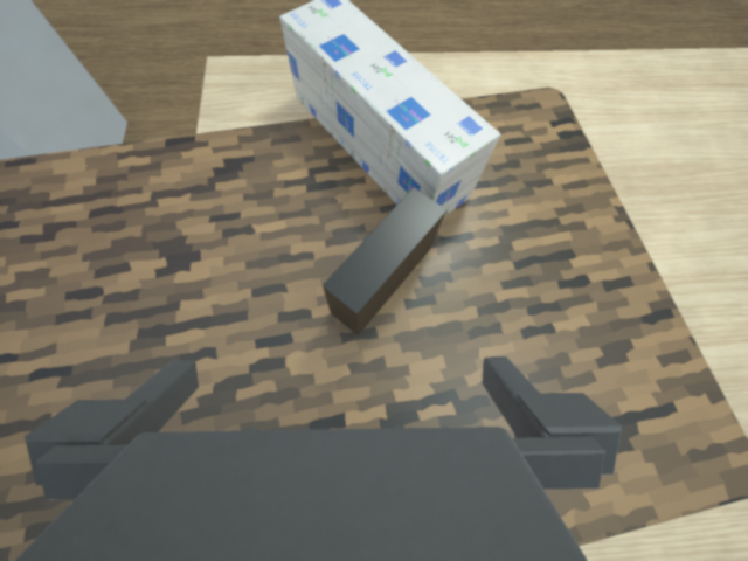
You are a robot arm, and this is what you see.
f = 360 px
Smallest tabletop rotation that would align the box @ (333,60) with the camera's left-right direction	51 degrees
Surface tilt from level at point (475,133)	0 degrees
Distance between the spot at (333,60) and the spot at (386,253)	180 mm
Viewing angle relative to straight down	21 degrees
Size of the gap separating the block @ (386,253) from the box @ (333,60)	11 mm
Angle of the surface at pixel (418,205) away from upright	90 degrees
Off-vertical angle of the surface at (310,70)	0 degrees
